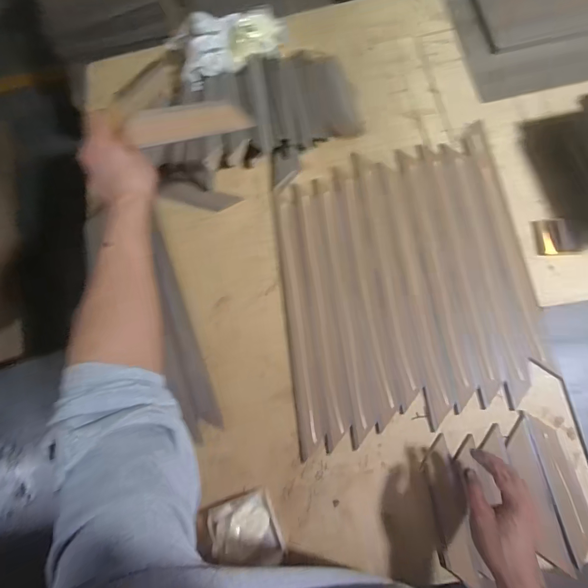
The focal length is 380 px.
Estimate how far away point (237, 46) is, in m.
0.76
